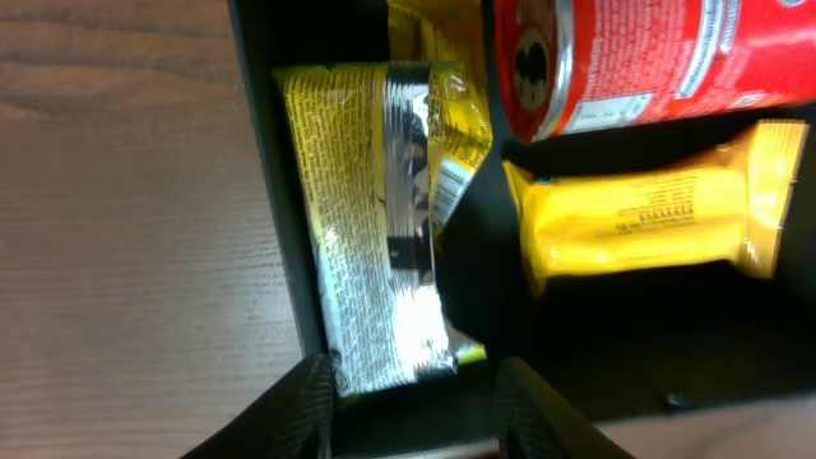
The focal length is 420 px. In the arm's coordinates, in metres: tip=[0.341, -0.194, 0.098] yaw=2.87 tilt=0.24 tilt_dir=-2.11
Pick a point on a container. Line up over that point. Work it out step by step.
Container: at (639, 339)
Where the gripper would land: (401, 317)
Error right in the picture ≈ 0.105 m
Error up in the picture ≈ -0.032 m
Picture right, in the arm's axes = (cos(yaw), sin(yaw)) = (cos(2.87), sin(2.87)) = (-0.963, 0.268)
Picture up, in the arm's axes = (-sin(yaw), cos(yaw)) = (-0.268, -0.963)
Move = error right × picture right + error up × picture up = 0.105 × (-0.963, 0.268) + (-0.032) × (-0.268, -0.963) = (-0.093, 0.059) m
Target = tip + move = (0.341, -0.194) + (-0.093, 0.059) = (0.248, -0.135) m
Length of the move = √((-0.093)² + 0.059²) = 0.110 m
Already lined up (within 0.02 m)? 0.110 ≥ 0.02, so no
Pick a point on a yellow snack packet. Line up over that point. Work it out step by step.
Yellow snack packet: at (695, 212)
Where the gripper would land: (401, 317)
Error right in the picture ≈ 0.118 m
Error up in the picture ≈ 0.026 m
Picture right, in the arm's axes = (cos(yaw), sin(yaw)) = (cos(2.87), sin(2.87)) = (-0.963, 0.268)
Picture up, in the arm's axes = (-sin(yaw), cos(yaw)) = (-0.268, -0.963)
Move = error right × picture right + error up × picture up = 0.118 × (-0.963, 0.268) + 0.026 × (-0.268, -0.963) = (-0.121, 0.007) m
Target = tip + move = (0.341, -0.194) + (-0.121, 0.007) = (0.220, -0.187) m
Length of the move = √((-0.121)² + 0.007²) = 0.121 m
Already lined up (within 0.02 m)? 0.121 ≥ 0.02, so no
